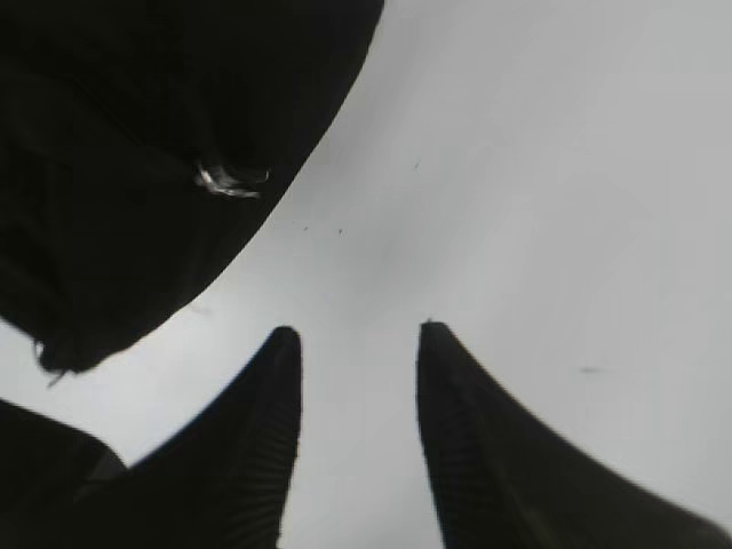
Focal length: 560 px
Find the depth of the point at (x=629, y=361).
36.2 centimeters
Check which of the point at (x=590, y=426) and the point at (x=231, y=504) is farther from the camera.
The point at (x=590, y=426)
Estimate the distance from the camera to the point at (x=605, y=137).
33.2 centimeters
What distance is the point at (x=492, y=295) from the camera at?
33.7 centimeters
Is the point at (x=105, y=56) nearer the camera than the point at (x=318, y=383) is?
Yes
